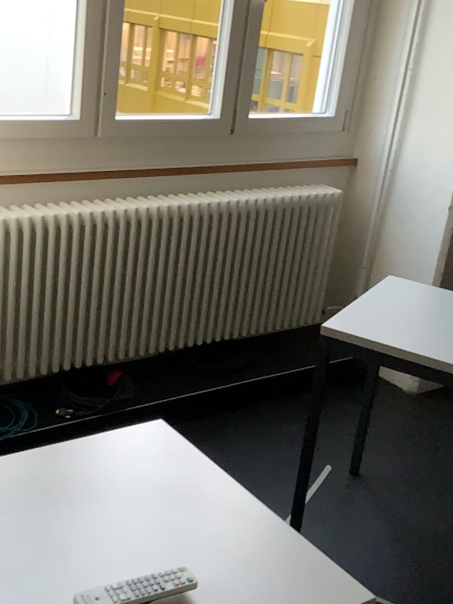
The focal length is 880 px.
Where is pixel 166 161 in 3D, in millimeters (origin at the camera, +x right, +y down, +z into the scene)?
(-225, -520, 3244)

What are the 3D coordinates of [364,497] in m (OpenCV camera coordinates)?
(0.46, 0.65, 3.01)

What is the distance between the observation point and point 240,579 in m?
1.34

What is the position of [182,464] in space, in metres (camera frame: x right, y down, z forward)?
(-0.08, 0.30, 1.65)

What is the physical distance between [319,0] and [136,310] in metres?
1.77

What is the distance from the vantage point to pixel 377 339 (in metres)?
2.39

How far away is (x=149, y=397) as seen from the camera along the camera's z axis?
10.7 ft

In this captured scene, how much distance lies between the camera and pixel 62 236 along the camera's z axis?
2.94m

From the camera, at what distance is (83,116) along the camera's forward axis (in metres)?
2.99

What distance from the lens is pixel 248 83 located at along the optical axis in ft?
11.1

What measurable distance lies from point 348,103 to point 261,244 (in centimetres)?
78

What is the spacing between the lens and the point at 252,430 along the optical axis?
324 centimetres

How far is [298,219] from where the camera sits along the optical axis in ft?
11.8

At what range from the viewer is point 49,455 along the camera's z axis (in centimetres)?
162
